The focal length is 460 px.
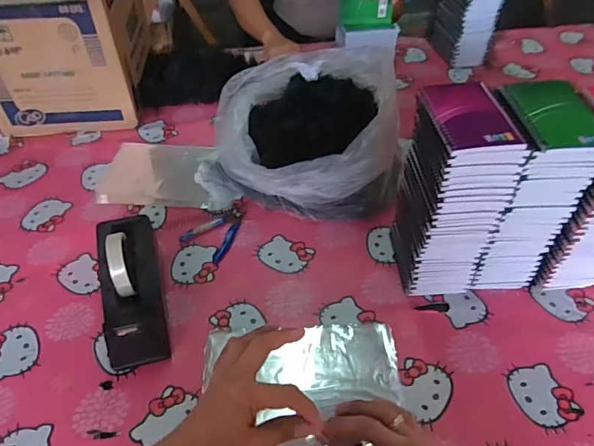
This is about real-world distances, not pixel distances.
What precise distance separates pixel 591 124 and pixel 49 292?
0.776m

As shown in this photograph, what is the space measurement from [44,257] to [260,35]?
72.6 centimetres

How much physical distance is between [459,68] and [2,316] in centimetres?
113.7

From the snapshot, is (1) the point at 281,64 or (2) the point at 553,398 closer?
(2) the point at 553,398

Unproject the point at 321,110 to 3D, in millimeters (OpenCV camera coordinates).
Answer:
(40, -186, 766)

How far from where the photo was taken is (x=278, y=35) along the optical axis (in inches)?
43.96

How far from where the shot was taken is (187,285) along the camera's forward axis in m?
0.717

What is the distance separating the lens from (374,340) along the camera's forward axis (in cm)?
64.6

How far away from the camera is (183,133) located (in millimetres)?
1012

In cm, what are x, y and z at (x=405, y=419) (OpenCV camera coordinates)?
(10.1, 18.2, 42.6)

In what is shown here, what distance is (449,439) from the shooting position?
563 millimetres

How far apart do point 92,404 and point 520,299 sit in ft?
2.044

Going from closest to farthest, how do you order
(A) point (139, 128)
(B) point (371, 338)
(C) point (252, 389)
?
1. (C) point (252, 389)
2. (B) point (371, 338)
3. (A) point (139, 128)

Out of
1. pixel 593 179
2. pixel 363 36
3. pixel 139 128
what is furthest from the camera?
pixel 363 36

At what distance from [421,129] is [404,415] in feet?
1.196

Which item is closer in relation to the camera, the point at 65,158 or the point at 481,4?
the point at 65,158

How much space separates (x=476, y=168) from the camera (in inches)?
20.23

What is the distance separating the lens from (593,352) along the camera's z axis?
0.639 m

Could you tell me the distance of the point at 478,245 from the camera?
0.622 m

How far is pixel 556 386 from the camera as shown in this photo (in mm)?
604

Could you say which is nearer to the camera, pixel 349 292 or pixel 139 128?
pixel 349 292

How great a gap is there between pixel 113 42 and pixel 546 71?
1038mm

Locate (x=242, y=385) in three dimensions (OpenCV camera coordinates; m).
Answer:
(-0.045, 0.135, 0.380)
